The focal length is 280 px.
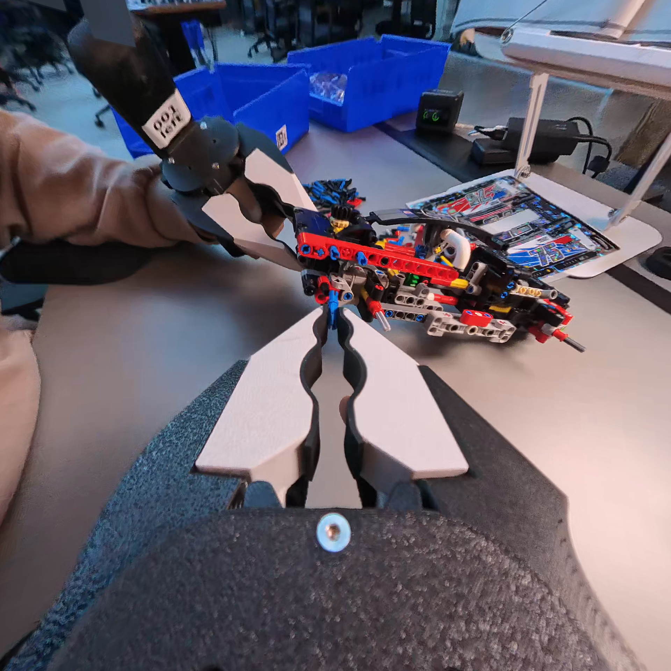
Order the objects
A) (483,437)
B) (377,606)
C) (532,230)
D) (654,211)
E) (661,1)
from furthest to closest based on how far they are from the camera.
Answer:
(654,211) → (532,230) → (661,1) → (483,437) → (377,606)

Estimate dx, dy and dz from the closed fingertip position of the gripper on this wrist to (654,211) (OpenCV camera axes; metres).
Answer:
(0.425, -0.151, 0.222)

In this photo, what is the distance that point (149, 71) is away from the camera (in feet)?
0.59

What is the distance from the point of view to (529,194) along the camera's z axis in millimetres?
384

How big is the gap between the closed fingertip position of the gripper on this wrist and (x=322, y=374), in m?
0.11

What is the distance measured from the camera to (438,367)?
0.25 meters

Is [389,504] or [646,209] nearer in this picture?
[389,504]

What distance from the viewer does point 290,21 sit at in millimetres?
3338

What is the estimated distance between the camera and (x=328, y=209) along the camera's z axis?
0.41 m

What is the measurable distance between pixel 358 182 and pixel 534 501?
489mm

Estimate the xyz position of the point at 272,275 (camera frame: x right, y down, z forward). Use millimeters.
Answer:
(-74, -70, 329)

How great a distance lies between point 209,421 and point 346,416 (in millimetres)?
163

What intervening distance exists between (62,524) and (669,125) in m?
2.89

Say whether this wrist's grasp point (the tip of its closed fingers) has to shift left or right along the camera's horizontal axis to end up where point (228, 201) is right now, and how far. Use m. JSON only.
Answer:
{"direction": "left", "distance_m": 0.086}

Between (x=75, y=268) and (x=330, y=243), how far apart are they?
13.40 inches

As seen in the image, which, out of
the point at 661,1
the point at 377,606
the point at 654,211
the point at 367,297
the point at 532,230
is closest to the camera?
the point at 377,606

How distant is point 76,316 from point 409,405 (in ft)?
1.22

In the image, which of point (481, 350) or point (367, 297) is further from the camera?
point (481, 350)

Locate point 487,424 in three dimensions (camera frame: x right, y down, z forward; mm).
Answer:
(40, 23, 75)

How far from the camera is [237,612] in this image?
41 mm

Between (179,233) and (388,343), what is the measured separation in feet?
1.02

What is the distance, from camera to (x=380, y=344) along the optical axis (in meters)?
0.10

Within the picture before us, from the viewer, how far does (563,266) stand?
0.31 m

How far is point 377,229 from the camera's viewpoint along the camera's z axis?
1.218 ft

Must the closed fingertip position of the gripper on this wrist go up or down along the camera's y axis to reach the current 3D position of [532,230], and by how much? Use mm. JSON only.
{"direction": "up", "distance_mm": 114}

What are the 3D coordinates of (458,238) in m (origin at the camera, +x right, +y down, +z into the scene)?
(0.083, -0.065, 0.189)
